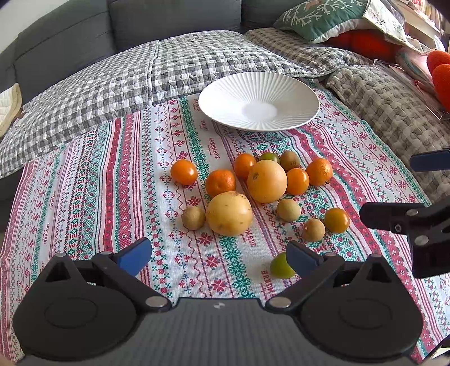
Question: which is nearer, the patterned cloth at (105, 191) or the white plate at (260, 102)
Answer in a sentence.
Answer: Of the patterned cloth at (105, 191) and the white plate at (260, 102), the one in front from the camera's view is the patterned cloth.

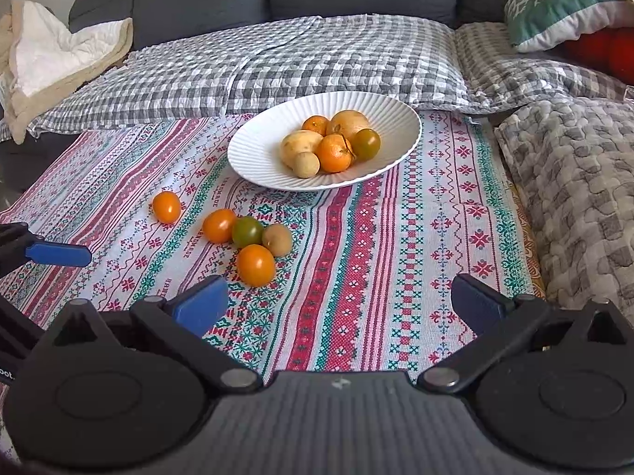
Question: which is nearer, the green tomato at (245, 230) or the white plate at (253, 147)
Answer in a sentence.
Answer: Of the green tomato at (245, 230) and the white plate at (253, 147), the one in front from the camera's view is the green tomato.

